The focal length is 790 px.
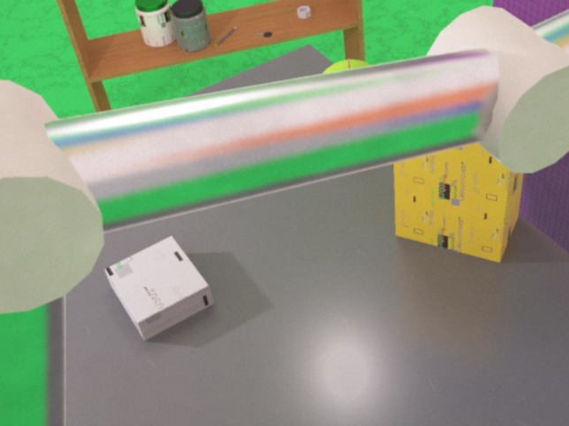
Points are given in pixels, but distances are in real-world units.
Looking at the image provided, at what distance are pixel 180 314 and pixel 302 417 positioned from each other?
155 mm

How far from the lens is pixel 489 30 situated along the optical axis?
0.398 m

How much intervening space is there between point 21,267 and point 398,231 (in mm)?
529

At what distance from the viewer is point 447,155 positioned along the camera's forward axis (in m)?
0.675

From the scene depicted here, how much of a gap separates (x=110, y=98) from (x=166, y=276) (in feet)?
5.965

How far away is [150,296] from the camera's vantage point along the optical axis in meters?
0.720

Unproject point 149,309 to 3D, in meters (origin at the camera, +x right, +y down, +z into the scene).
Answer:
(-0.122, 0.087, 0.709)

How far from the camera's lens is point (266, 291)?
744mm

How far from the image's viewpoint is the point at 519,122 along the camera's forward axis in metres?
0.379

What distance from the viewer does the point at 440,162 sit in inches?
26.94

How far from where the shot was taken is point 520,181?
0.729 m

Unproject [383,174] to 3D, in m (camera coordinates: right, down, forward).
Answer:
(0.106, -0.041, 0.842)

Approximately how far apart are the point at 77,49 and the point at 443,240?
54.26 inches

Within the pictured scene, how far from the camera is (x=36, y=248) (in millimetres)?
280

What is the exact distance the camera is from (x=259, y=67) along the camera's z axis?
3.337ft

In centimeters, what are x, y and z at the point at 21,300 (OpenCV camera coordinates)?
(-9.8, 3.3, 29.2)

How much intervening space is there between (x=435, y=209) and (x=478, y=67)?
1.172 feet
